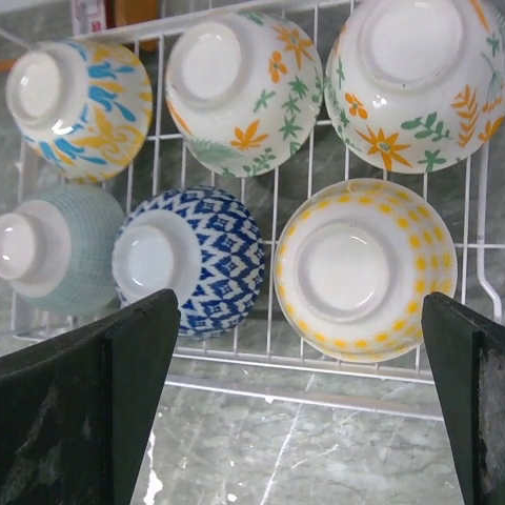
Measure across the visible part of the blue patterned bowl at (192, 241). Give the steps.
Real size: about 10.2 cm
Opposite edges: (125, 223), (259, 291)
Apparent size = sqrt((259 - 125)^2 + (291 - 223)^2) = 150 px
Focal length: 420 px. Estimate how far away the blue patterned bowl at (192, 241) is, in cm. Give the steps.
Distance = focal length * real size / apparent size = 420 * 10.2 / 150 = 28.6 cm
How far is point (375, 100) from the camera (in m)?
0.223
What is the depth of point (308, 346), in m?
0.334
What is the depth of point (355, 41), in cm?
23.2
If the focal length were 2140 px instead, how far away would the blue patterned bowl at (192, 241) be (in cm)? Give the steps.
Distance = focal length * real size / apparent size = 2140 * 10.2 / 150 = 145.5 cm
